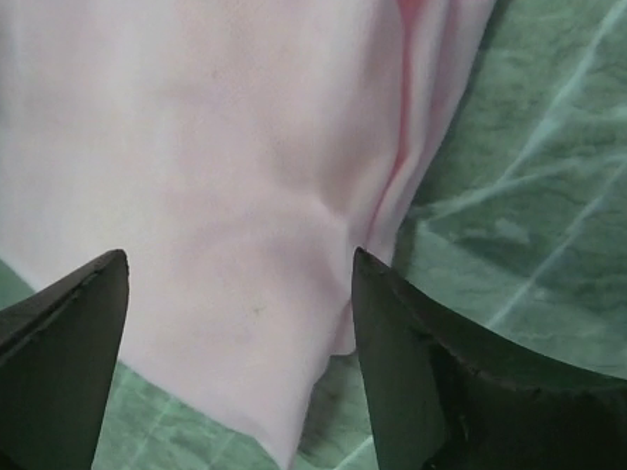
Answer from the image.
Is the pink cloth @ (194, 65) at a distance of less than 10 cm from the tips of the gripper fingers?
yes

